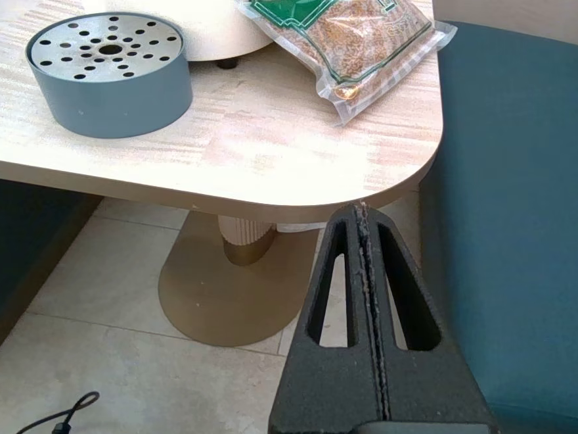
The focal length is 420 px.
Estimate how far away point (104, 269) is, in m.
1.09
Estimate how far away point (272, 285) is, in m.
1.08
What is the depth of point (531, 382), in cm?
54.7
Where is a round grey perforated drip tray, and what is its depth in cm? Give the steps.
Location: (106, 56)
Endpoints: (41, 87), (185, 61)
Apparent size = √((185 − 41)² + (87 − 61)²) = 146 px
Physical size ≈ 11.3 cm
Distance from the camera = focal length × physical size ÷ apparent size = 420 × 11.3 ÷ 146 = 32.5 cm
